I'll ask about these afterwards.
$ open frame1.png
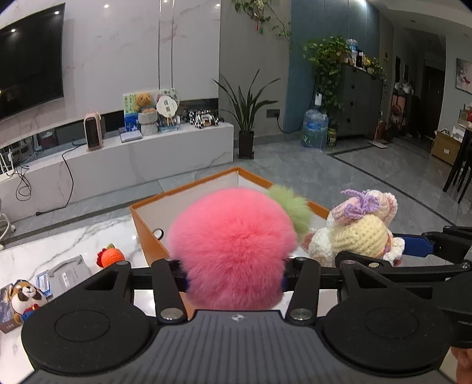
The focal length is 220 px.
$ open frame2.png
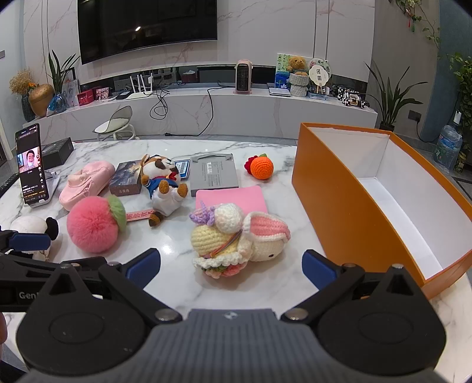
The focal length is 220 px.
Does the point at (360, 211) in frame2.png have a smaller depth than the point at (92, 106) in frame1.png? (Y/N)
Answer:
Y
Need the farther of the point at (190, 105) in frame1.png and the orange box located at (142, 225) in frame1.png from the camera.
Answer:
point at (190, 105) in frame1.png
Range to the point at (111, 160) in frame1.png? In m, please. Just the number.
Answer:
1.22
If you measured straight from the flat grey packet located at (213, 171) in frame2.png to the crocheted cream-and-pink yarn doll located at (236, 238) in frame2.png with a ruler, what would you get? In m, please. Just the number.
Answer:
0.19
